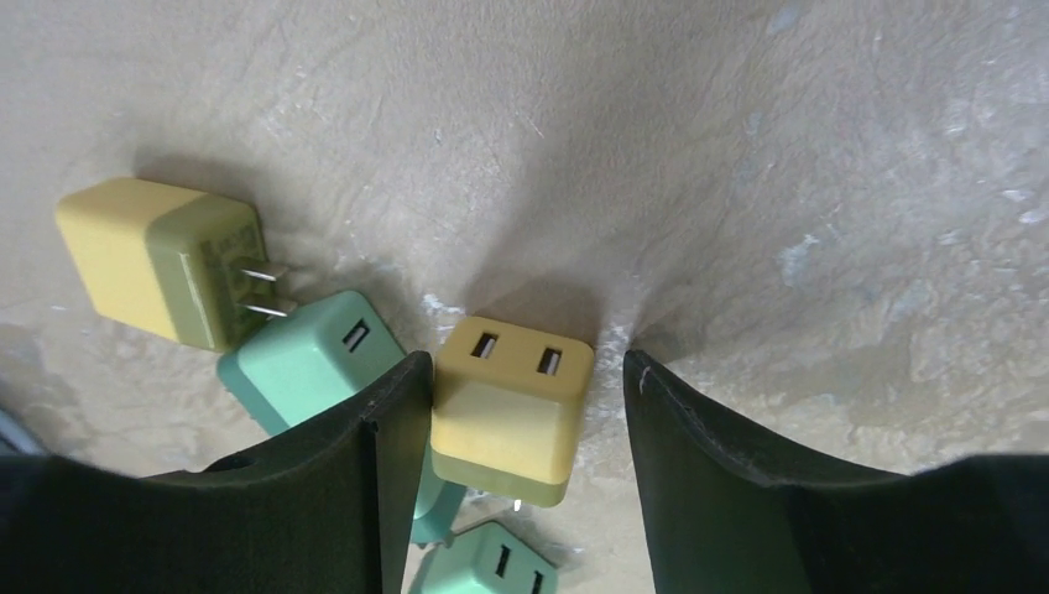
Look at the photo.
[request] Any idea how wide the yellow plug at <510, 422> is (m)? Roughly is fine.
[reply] 0.04
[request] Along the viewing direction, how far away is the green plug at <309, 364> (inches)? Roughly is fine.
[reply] 6
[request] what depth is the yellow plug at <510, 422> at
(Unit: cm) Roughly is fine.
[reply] 14
